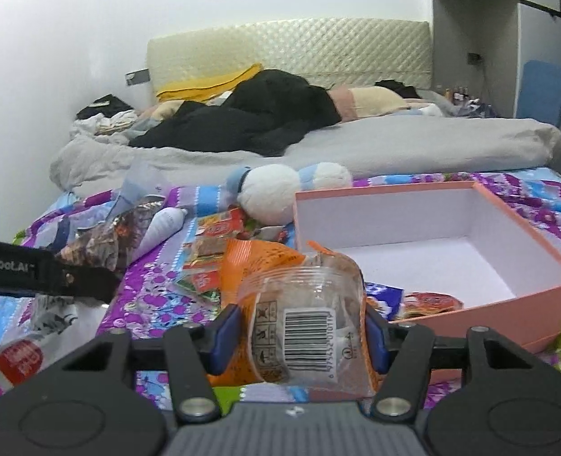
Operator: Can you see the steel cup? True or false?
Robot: False
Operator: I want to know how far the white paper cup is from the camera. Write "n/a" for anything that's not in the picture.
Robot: n/a
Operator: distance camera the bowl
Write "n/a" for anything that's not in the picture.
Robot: n/a
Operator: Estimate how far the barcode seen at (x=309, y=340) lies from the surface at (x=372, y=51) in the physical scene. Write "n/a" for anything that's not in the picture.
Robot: 7.0 feet
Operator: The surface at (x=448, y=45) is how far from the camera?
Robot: 6.0 feet
